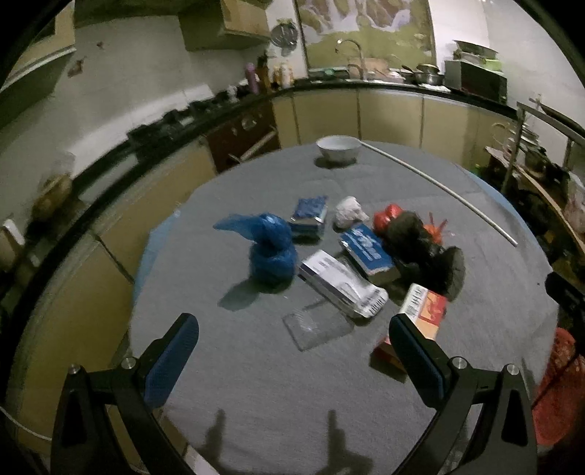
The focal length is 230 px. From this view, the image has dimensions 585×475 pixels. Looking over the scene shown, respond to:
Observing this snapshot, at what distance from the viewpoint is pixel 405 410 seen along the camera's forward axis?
171mm

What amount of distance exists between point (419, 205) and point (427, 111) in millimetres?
1192

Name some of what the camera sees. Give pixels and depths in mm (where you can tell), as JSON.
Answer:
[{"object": "grey round table", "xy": [256, 384], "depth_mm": 223}, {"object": "crumpled tissue", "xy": [347, 215], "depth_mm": 359}, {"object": "black bag", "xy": [424, 244], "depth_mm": 246}, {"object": "red bag", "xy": [388, 218]}, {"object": "tied blue plastic bag", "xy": [272, 252], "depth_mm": 287}, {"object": "red basket", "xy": [558, 386]}]

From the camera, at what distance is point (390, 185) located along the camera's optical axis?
0.462m

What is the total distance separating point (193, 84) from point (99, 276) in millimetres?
1404

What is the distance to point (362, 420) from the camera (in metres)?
0.176

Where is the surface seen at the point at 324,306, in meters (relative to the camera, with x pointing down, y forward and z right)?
(0.073, 0.285, 0.042)

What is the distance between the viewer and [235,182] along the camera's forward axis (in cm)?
58.2

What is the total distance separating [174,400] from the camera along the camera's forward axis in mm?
209

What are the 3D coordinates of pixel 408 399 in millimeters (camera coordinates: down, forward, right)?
(161, 179, 127)

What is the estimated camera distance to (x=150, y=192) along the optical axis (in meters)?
0.446

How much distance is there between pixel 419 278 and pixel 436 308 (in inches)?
2.16

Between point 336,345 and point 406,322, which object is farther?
point 336,345

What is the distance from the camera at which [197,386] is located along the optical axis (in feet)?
0.734

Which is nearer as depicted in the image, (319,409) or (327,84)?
(319,409)

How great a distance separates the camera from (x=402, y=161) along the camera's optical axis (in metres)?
0.549

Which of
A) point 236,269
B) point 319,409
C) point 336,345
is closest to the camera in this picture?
point 319,409

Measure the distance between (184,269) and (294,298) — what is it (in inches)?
8.31
